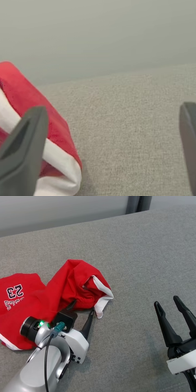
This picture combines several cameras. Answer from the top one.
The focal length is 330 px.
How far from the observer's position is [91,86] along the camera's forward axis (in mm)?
456

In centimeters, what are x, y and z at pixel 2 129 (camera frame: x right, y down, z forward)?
(-6.2, 2.1, 21.8)

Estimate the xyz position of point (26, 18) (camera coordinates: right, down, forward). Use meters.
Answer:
(-0.167, -0.183, 0.758)

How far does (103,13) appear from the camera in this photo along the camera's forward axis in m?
0.717

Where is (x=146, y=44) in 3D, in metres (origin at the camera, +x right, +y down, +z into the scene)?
(0.110, -0.122, 0.738)

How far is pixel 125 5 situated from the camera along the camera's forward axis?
2.290ft

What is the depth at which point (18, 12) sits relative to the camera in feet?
2.469

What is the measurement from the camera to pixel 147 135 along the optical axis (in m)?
0.312

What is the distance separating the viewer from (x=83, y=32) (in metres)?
0.749

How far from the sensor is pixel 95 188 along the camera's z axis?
270 mm

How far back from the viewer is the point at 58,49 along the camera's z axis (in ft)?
2.581

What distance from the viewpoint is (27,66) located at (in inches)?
32.51
